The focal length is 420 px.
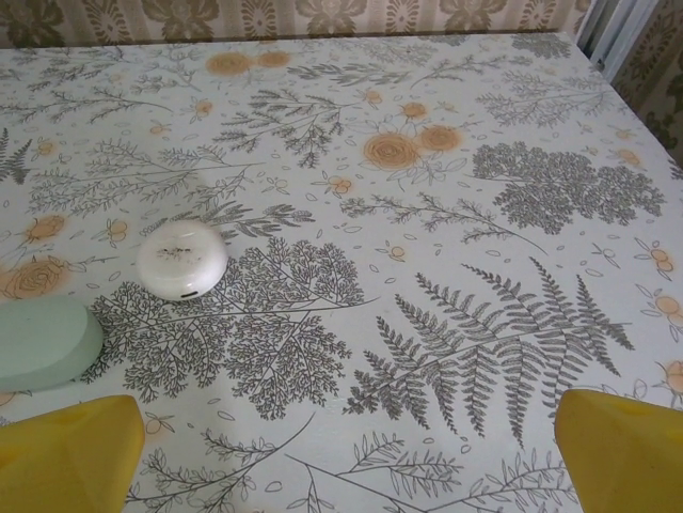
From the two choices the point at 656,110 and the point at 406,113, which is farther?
the point at 656,110

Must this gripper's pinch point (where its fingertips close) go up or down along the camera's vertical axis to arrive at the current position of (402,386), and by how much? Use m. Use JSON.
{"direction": "down", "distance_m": 0.028}

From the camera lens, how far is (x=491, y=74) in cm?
37.4

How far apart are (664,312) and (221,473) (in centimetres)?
24.7

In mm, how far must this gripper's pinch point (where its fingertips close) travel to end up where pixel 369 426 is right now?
109

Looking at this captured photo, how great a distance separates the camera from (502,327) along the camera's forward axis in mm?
225

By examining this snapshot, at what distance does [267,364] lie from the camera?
21.0cm

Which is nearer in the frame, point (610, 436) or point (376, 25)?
point (610, 436)

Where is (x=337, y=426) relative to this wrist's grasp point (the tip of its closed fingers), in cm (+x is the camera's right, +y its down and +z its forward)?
(-0.4, 4.3, 10.0)

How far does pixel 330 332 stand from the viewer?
22.1 cm

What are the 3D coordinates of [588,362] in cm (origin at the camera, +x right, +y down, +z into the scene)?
(12.6, 5.5, 21.3)

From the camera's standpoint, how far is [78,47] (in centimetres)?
38.9

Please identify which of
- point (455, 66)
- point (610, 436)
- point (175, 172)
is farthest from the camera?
point (455, 66)

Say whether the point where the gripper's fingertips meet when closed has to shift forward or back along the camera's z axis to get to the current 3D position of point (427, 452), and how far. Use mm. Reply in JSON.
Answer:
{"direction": "forward", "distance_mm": 94}

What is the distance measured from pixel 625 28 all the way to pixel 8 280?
55.7cm

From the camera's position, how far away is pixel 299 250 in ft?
0.829

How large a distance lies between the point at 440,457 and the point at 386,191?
0.546ft

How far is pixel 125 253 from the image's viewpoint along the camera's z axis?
0.248m

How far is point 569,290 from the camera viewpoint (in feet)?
0.785

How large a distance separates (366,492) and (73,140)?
1.026 ft

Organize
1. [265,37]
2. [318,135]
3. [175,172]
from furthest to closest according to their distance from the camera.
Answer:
1. [265,37]
2. [318,135]
3. [175,172]

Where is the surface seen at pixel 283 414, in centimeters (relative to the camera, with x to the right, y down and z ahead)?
(-2.9, 7.4, 19.6)

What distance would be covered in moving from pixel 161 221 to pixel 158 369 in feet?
0.326

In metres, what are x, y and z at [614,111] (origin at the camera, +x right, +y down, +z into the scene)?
(0.226, -0.121, 0.346)

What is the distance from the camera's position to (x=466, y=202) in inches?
11.00

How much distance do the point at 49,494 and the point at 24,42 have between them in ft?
1.595

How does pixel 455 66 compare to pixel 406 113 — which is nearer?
pixel 406 113
